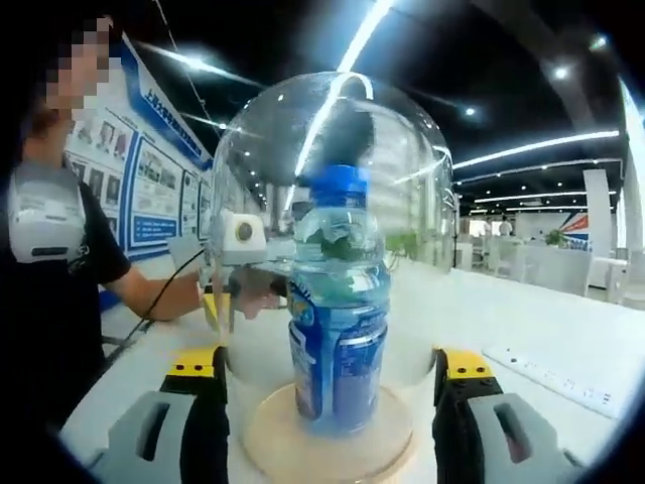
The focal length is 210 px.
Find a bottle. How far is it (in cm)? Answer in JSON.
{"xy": [339, 282], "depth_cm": 11.3}
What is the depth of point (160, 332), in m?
0.285
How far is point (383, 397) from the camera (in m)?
0.176
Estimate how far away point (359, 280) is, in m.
0.115
